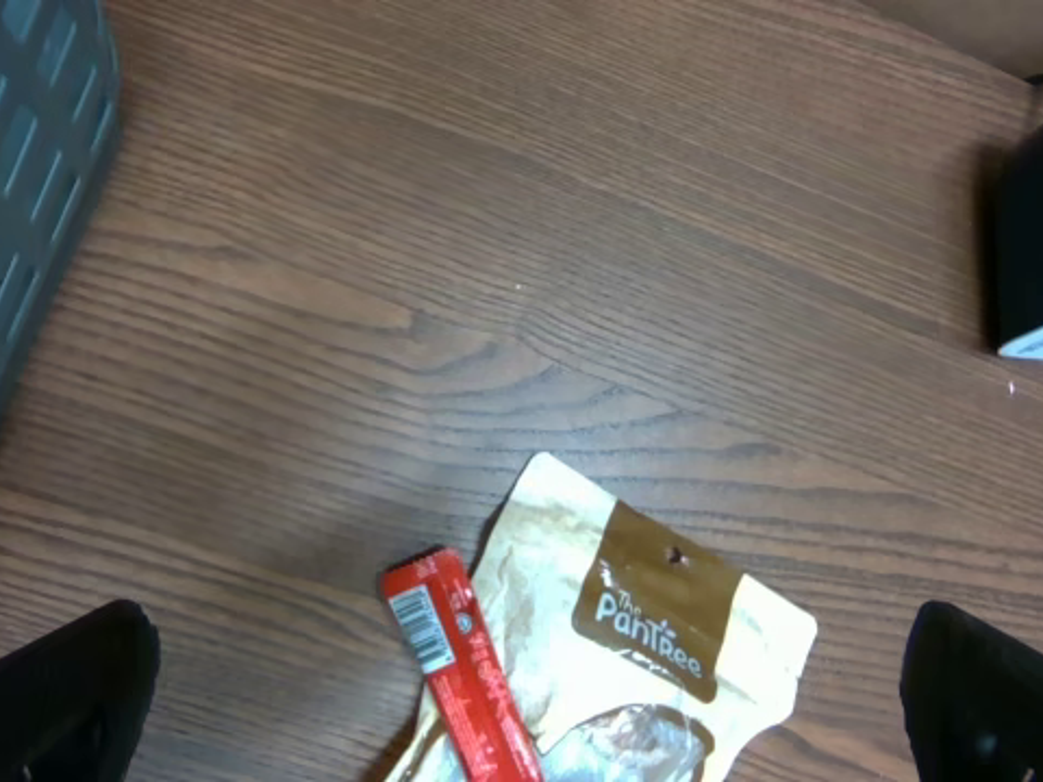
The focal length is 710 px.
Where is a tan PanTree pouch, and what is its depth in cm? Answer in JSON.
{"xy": [652, 648], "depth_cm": 29.2}
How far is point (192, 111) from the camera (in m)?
0.30
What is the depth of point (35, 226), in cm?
22.6
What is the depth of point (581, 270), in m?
0.33
